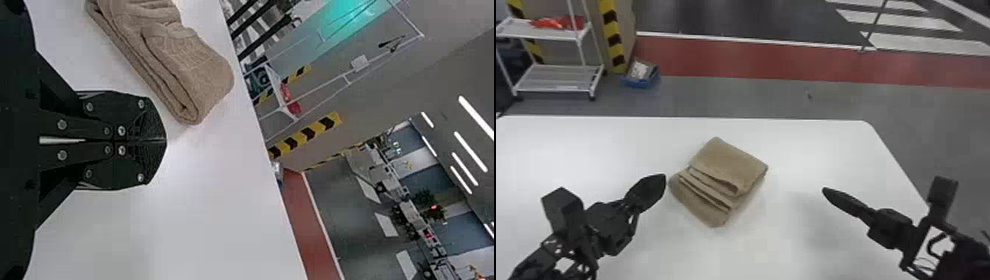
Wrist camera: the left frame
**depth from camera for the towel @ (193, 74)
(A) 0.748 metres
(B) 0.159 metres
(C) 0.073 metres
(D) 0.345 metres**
(D) 0.345 metres

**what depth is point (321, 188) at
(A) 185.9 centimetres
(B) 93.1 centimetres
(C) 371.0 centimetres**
(C) 371.0 centimetres

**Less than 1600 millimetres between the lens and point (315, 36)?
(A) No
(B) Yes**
(A) No

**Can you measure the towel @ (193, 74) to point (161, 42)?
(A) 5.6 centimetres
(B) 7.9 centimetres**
(A) 5.6 centimetres

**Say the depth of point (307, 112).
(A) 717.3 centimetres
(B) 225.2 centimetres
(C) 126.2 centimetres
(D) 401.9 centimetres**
(B) 225.2 centimetres

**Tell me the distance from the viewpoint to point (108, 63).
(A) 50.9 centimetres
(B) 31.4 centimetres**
(B) 31.4 centimetres

